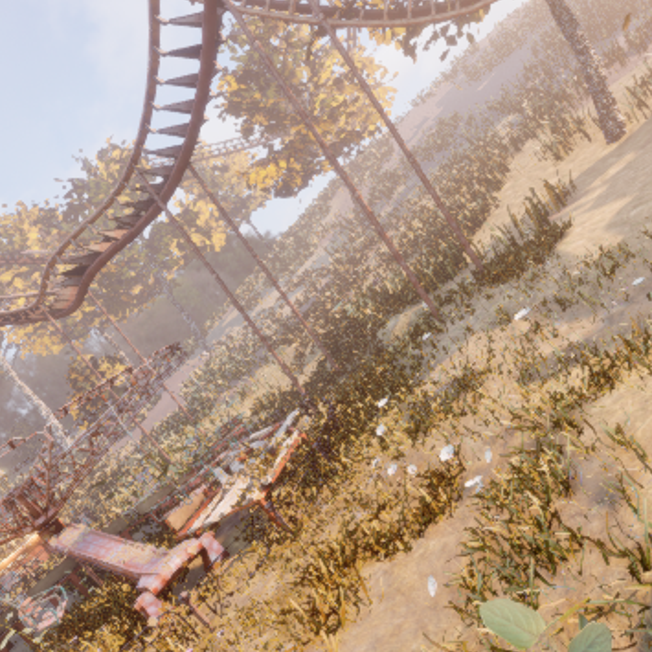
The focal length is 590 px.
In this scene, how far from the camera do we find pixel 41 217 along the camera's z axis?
222ft

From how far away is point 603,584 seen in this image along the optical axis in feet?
11.6

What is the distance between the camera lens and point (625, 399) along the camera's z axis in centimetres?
584

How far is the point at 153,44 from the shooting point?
56.4ft

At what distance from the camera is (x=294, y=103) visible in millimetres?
14678

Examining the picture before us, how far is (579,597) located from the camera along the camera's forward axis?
374cm

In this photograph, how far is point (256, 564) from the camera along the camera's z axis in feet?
31.3

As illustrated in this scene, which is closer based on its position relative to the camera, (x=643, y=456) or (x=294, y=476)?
(x=643, y=456)

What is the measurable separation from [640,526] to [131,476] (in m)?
32.6

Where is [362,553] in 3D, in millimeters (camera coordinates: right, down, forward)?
(512, 3142, 7733)

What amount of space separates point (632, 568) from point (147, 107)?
18.5 meters

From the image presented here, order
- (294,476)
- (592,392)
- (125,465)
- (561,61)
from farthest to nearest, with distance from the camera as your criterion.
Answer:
(561,61)
(125,465)
(294,476)
(592,392)

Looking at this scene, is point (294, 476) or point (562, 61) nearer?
point (294, 476)

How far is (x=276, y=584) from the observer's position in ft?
27.9

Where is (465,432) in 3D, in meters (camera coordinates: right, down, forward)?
(2.14, 1.65, 8.66)

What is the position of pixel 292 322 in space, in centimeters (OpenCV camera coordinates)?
(-202, -1, 3941)

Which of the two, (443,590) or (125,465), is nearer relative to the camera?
(443,590)

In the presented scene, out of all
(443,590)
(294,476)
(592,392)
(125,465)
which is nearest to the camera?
(443,590)

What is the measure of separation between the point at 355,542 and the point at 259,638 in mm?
1718

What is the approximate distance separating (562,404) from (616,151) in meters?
17.9

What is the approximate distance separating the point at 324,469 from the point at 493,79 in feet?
175

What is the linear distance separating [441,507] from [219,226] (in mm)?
67124

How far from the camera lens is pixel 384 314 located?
21329 millimetres
